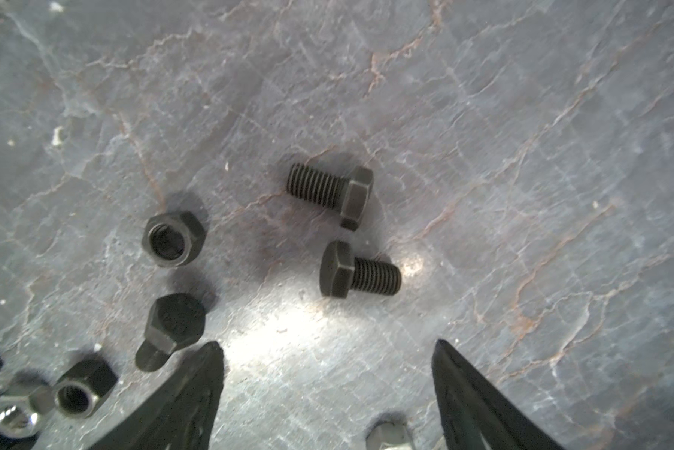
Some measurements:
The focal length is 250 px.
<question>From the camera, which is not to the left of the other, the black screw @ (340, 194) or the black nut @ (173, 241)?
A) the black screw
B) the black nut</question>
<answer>A</answer>
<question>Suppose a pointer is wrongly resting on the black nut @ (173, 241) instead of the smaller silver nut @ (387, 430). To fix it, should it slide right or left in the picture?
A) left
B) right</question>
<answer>B</answer>
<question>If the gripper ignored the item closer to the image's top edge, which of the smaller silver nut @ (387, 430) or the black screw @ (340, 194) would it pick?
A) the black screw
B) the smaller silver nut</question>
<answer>B</answer>
